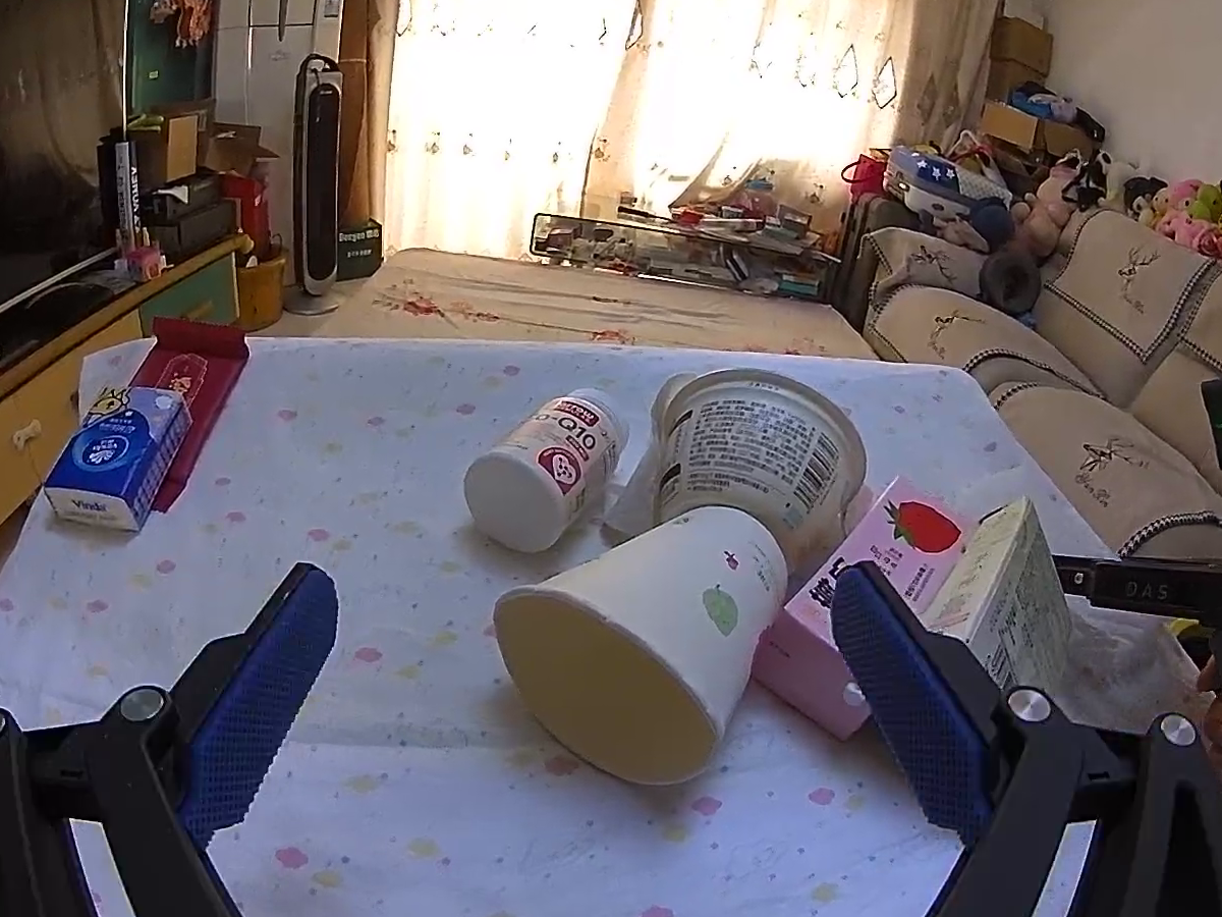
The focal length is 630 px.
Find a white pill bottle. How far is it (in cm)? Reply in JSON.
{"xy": [547, 471], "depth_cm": 24.6}
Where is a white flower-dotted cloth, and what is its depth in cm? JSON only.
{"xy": [399, 853], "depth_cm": 14.2}
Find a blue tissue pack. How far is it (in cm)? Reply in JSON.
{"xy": [119, 461], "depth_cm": 23.0}
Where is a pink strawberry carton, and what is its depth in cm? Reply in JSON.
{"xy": [816, 654], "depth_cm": 19.0}
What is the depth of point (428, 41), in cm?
238.7
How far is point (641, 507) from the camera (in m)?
0.263
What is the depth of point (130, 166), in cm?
140.1
